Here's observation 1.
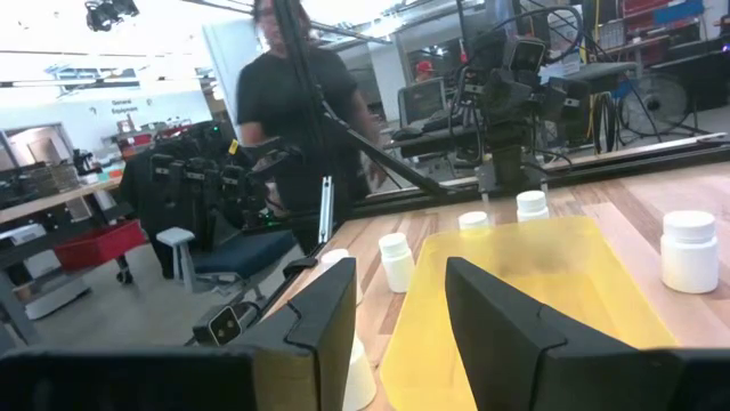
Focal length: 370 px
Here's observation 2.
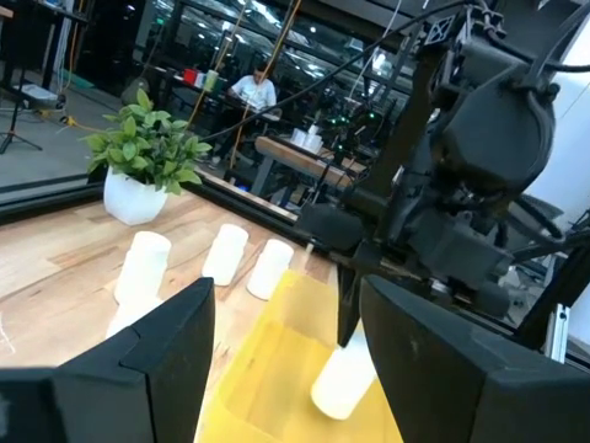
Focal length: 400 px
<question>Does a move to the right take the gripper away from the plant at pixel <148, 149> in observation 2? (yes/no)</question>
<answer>yes</answer>
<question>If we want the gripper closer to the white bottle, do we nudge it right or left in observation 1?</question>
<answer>right</answer>
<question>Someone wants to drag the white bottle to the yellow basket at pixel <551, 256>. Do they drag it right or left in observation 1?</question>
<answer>left</answer>
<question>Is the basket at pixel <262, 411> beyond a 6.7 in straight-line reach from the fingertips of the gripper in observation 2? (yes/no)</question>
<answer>yes</answer>
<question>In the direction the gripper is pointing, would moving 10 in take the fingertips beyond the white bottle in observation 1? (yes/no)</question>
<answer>yes</answer>
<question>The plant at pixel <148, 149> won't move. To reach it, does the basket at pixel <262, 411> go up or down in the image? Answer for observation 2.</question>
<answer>up</answer>
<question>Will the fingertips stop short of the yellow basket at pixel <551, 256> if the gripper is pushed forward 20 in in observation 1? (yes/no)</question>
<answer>no</answer>
